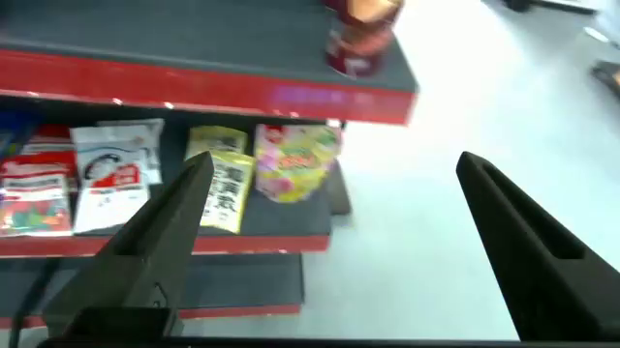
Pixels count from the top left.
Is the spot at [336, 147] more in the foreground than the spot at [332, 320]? yes
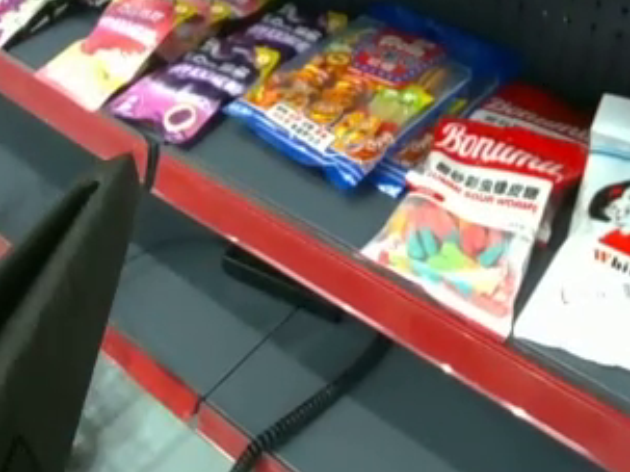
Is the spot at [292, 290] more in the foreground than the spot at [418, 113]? no
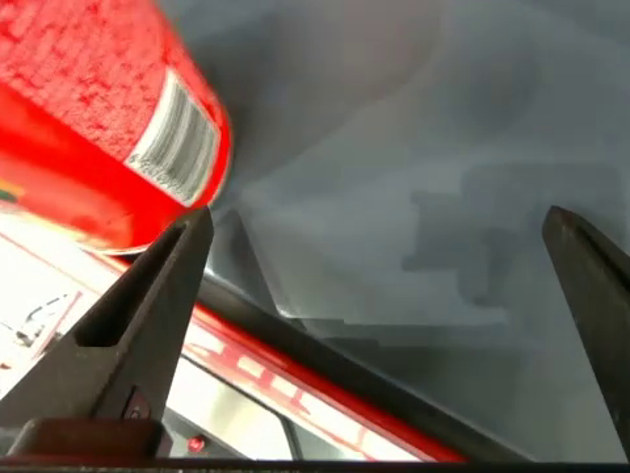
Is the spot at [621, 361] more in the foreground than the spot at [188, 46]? yes
